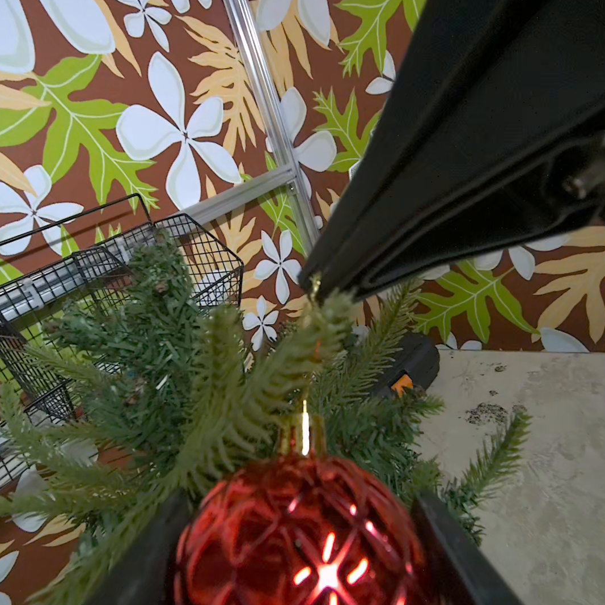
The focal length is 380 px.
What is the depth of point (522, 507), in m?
0.43
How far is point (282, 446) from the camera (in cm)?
8.5
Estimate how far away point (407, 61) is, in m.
0.08
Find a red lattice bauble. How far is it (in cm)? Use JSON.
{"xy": [302, 563], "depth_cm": 6.1}
